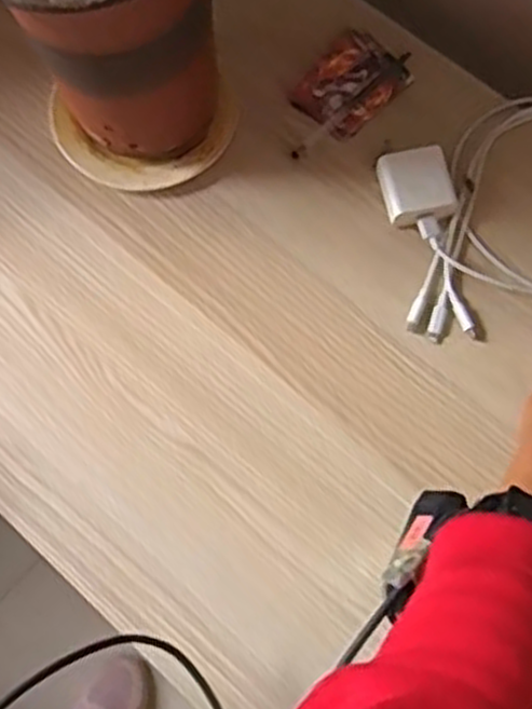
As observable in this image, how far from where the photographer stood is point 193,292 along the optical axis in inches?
25.75

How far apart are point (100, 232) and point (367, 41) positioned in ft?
0.879

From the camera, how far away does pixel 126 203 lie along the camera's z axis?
0.656 meters

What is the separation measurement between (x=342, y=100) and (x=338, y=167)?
0.190ft

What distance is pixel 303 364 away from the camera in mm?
639

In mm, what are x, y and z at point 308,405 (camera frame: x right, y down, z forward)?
(30, 35, 630)

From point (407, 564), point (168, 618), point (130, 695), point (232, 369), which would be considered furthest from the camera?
point (130, 695)

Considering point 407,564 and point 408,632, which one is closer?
point 408,632

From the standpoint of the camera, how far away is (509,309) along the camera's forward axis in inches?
25.19

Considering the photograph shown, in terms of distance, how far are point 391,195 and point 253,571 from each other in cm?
28.6

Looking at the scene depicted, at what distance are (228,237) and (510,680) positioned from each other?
394 mm

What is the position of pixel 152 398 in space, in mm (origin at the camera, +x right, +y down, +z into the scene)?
(-83, 31, 636)

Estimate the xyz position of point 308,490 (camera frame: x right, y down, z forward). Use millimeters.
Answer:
(29, 93, 614)

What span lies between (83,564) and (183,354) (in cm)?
16.1

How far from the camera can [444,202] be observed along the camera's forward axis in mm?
639

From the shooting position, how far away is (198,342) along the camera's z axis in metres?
0.646

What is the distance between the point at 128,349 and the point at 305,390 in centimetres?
13.5

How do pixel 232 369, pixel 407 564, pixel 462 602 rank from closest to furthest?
1. pixel 462 602
2. pixel 407 564
3. pixel 232 369

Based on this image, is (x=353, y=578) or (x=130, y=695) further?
(x=130, y=695)

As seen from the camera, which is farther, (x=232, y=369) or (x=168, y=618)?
(x=232, y=369)

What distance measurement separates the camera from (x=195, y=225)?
662 millimetres

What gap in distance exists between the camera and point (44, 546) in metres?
0.601

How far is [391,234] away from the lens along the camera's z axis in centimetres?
65.6
